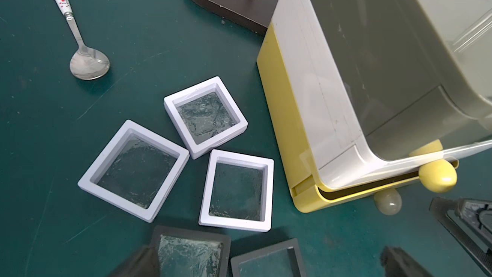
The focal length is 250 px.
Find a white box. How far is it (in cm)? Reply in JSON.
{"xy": [130, 130], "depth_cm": 25.1}
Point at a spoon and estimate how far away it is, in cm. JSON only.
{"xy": [88, 63], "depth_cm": 26.7}
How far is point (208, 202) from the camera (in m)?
0.243
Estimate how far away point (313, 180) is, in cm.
23.0
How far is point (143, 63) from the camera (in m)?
0.300
